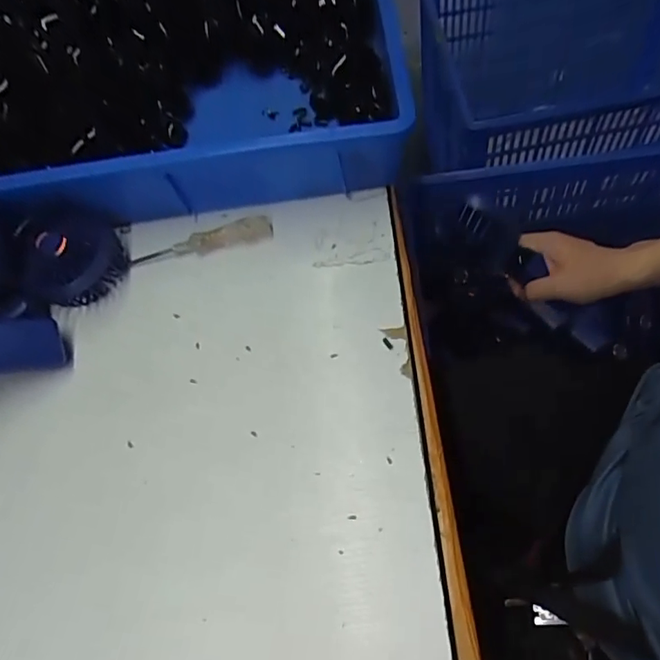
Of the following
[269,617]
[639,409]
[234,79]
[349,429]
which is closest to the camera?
[269,617]

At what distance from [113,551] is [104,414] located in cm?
11.4

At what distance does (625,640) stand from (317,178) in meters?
0.495

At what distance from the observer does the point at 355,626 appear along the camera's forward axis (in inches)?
13.52

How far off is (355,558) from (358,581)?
1.7 centimetres

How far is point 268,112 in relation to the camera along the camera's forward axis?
58.6 centimetres

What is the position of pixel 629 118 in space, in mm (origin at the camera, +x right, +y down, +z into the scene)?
(655, -452, 1114)

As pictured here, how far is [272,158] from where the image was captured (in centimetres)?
48.1

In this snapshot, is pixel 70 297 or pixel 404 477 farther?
pixel 70 297

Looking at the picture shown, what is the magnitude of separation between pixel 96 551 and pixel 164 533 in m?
0.059

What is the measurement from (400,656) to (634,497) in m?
0.241

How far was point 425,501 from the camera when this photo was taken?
374 mm

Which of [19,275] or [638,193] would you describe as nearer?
[19,275]

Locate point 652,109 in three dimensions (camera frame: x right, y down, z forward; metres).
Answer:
(0.703, -0.471, 1.108)

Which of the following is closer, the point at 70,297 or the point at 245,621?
the point at 245,621

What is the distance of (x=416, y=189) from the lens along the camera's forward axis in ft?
3.225

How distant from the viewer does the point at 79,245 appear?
0.512m

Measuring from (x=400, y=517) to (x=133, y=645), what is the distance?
8.64 inches

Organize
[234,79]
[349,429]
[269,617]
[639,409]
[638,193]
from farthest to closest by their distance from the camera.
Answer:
[638,193] > [234,79] > [639,409] > [349,429] > [269,617]

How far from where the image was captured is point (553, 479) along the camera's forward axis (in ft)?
1.626

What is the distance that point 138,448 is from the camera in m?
0.445

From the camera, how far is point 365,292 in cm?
47.9

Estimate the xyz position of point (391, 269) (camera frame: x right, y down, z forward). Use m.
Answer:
(0.059, -0.052, 0.479)
